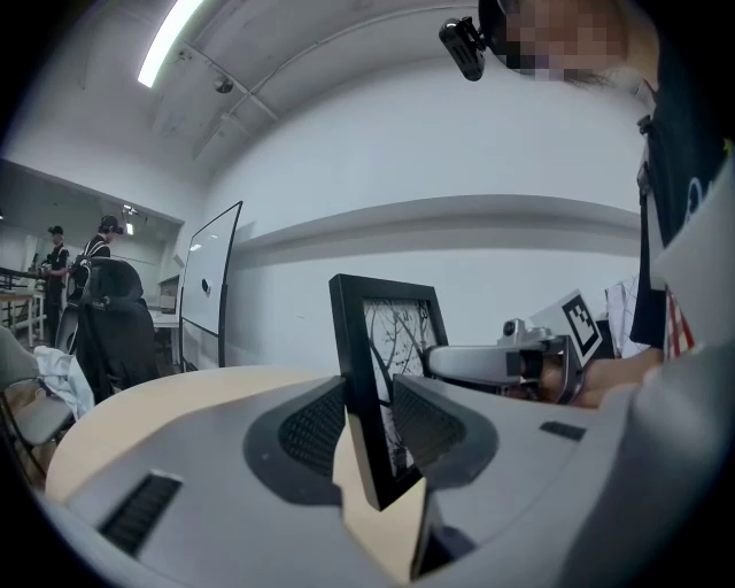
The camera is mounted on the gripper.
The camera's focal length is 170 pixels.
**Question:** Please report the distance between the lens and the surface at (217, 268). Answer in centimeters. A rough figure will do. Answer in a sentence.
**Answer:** The surface at (217, 268) has a depth from the camera of 98 centimeters.

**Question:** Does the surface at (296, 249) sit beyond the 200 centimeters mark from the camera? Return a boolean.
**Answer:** False

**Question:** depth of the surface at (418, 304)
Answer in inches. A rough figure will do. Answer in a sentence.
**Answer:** The distance between the lens and the surface at (418, 304) is 6 inches.

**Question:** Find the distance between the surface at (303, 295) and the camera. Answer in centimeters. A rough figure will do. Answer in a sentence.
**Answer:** The estimated depth of the surface at (303, 295) from the camera is 100 centimeters.

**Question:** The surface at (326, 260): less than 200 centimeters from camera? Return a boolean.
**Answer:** True

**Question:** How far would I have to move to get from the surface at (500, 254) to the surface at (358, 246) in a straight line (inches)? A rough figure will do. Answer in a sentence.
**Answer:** Measured in 3D, the distance from the surface at (500, 254) to the surface at (358, 246) is 26 inches.

